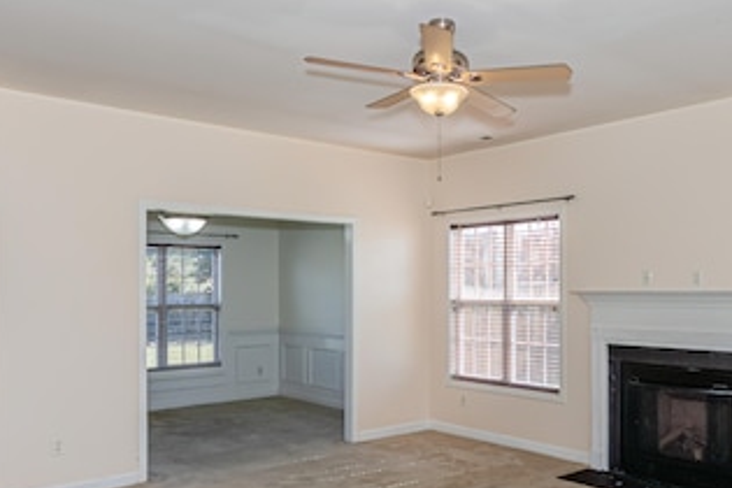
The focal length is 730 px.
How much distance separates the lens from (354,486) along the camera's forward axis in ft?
17.4

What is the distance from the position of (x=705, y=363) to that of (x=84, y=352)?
4.39 m

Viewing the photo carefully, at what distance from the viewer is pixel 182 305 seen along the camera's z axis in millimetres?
9520

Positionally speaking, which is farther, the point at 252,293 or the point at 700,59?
the point at 252,293

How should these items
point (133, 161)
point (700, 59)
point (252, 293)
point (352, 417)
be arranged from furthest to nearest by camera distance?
point (252, 293) → point (352, 417) → point (133, 161) → point (700, 59)

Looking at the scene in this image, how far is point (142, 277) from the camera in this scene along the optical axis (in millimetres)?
5756

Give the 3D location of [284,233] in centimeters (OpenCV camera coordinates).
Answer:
(-103, -12, 1015)

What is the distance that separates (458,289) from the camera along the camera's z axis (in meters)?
7.09

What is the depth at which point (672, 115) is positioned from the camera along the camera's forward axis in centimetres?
516

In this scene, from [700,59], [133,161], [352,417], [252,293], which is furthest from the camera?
[252,293]

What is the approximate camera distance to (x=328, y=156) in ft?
22.1

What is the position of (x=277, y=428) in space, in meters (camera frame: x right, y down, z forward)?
(-0.87, 1.91, 7.64)

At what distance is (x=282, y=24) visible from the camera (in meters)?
3.77

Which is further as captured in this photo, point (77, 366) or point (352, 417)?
point (352, 417)

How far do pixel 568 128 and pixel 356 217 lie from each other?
213 centimetres

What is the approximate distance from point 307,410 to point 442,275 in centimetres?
269

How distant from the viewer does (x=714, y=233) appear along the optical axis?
193 inches

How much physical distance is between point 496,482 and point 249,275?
17.9 feet

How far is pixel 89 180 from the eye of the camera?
18.3 ft

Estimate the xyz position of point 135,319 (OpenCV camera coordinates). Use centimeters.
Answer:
(-167, 58, 574)

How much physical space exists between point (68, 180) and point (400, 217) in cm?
294

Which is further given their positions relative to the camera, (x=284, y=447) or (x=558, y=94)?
(x=284, y=447)

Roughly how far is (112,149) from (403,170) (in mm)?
2664
